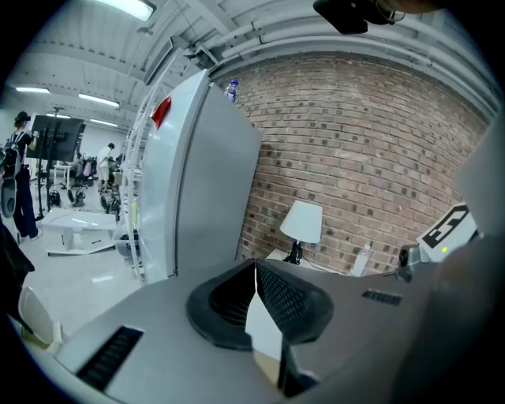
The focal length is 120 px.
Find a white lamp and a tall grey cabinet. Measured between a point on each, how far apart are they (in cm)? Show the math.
White lamp: pixel (303, 225), depth ≈ 52.1 cm
Tall grey cabinet: pixel (198, 182), depth ≈ 44.6 cm
Offset across the image ≈ 48.0 cm
Depth offset = 52.1 - 44.6 = 7.5 cm
Distance = sqrt(offset across the image^2 + depth offset^2) = sqrt(48.0^2 + 7.5^2) = 48.6 cm
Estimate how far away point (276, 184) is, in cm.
79.3
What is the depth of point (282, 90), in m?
0.756
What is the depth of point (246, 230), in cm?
90.4
